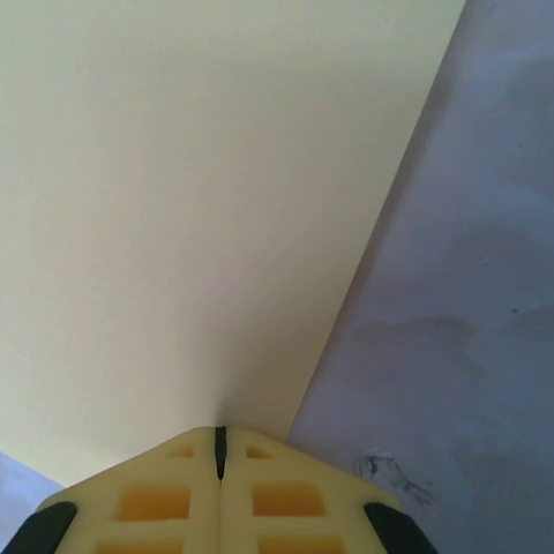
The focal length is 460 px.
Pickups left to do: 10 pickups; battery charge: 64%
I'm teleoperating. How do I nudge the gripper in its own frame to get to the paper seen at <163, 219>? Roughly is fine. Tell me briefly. It needs 12 millimetres to the left, 44 millimetres up and 17 millimetres forward.
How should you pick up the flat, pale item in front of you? Gently, pinching it by an edge.
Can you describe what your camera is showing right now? My yellow gripper fingers are at the bottom of the view, over a large, plain, pale yellow sheet-like object lying on a mottled grey-purple surface.
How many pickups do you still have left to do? I have 10 pickups left to do.
